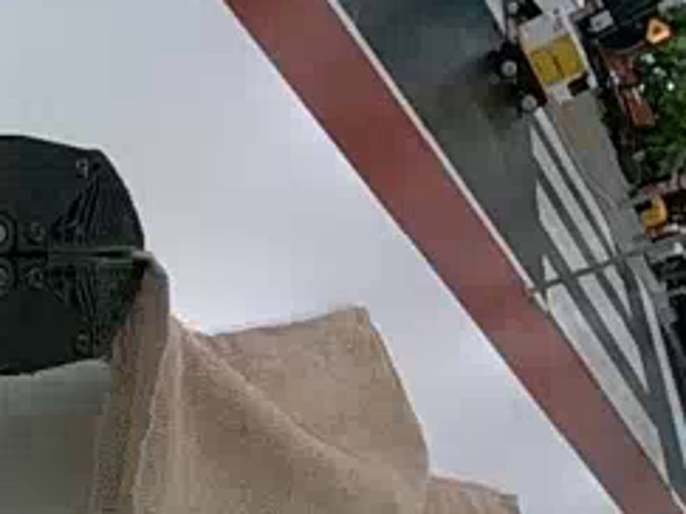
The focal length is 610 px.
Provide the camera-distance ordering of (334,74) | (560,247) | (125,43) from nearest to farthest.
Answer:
1. (125,43)
2. (334,74)
3. (560,247)

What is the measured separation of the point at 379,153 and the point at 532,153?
2.961 m

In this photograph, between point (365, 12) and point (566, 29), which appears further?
point (566, 29)

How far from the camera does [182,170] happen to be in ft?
1.215

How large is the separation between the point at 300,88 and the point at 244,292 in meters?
2.012

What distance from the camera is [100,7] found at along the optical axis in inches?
14.25

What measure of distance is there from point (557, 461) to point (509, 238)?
10.502 ft

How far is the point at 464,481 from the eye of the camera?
0.499m

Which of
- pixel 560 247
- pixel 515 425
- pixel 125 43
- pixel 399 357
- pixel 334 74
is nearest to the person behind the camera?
pixel 125 43

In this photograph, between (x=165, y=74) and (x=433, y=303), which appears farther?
(x=433, y=303)

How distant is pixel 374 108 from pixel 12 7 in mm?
2554

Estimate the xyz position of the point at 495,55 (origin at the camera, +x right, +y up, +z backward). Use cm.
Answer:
(138.4, 183.4, -551.8)

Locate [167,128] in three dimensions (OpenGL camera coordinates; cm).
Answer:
(-10.6, 7.8, -37.3)

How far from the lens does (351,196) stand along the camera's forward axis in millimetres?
522

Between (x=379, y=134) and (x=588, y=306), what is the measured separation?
2.865 meters

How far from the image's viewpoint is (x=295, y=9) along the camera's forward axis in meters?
2.498

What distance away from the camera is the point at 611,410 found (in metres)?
4.123

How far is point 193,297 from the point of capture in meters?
0.341

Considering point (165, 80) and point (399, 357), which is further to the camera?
point (399, 357)

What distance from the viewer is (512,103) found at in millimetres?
5342

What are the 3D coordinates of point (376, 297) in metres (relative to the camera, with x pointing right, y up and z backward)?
(0.028, -0.033, -0.497)

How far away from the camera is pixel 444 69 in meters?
4.045

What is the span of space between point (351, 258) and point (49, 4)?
0.267m
